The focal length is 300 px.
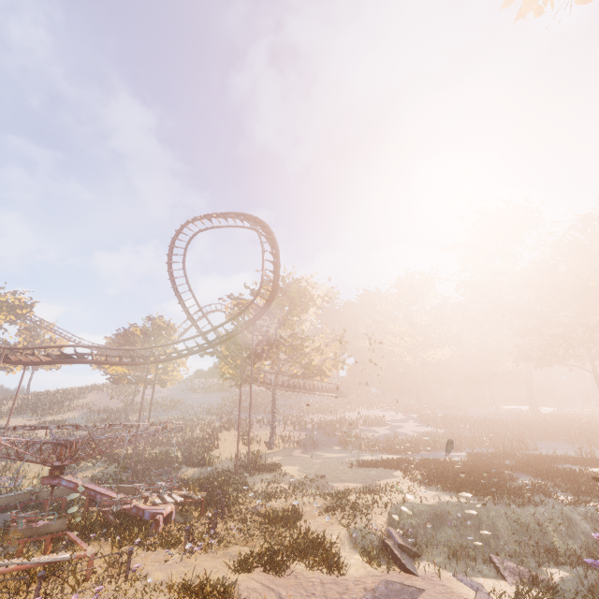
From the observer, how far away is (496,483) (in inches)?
569

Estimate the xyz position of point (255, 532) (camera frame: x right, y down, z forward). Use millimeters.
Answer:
(-1730, 9052, 11656)

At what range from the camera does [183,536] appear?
11.1m

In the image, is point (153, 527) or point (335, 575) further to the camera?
point (153, 527)

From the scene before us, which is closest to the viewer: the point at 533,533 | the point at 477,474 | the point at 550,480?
the point at 533,533

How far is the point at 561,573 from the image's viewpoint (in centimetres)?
879

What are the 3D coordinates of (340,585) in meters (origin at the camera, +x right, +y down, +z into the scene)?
(1.14, 8.03, 8.41)

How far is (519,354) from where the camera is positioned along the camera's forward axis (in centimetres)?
4834

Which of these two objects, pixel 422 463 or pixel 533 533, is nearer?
pixel 533 533

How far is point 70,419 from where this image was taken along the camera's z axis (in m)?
46.0

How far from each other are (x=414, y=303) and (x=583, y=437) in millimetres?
30359

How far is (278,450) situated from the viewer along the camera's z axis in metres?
32.2

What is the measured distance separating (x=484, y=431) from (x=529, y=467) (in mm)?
24126

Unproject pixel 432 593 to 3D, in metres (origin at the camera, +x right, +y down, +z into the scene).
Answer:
(3.52, 7.77, 7.91)

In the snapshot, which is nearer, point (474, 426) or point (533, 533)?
point (533, 533)

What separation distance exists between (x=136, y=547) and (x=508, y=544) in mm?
12958

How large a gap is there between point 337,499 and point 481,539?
21.6 feet

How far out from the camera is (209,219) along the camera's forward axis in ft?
101

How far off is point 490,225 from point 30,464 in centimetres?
7641

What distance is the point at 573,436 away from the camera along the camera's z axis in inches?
1336

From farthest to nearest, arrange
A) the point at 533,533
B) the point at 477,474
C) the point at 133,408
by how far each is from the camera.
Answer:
the point at 133,408 > the point at 477,474 > the point at 533,533

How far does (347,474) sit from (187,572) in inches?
595

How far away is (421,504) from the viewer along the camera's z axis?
12.5 metres
